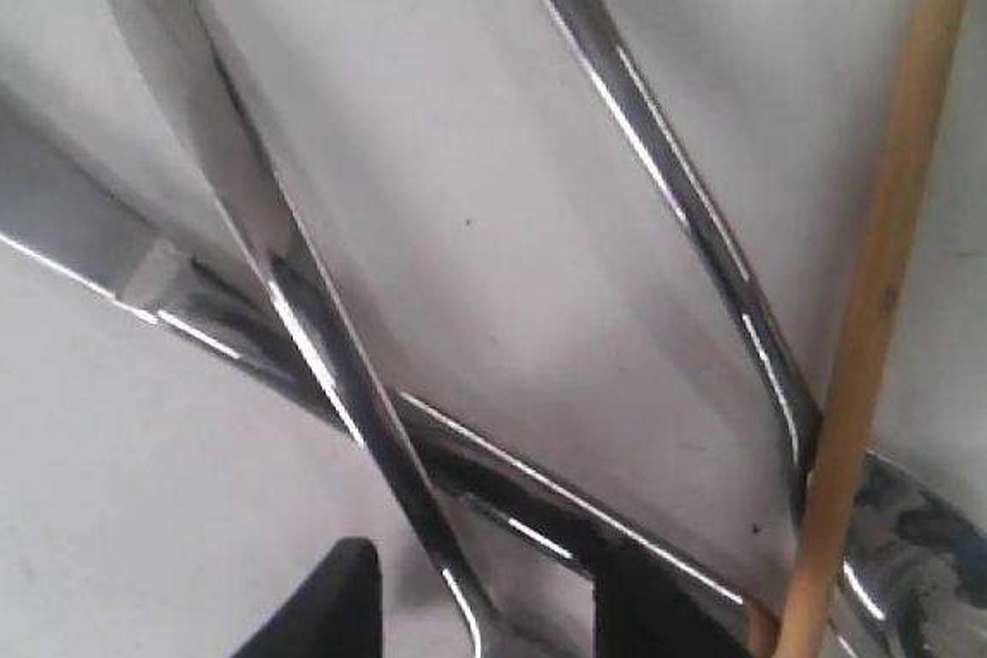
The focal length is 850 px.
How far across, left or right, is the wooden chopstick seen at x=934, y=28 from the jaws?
Right: 65 mm
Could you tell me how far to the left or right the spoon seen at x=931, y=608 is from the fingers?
Right: 62 mm
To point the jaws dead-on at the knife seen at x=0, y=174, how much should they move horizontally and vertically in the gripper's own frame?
Left: 65 mm, up: 57 mm
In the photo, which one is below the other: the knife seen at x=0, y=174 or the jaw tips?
The jaw tips
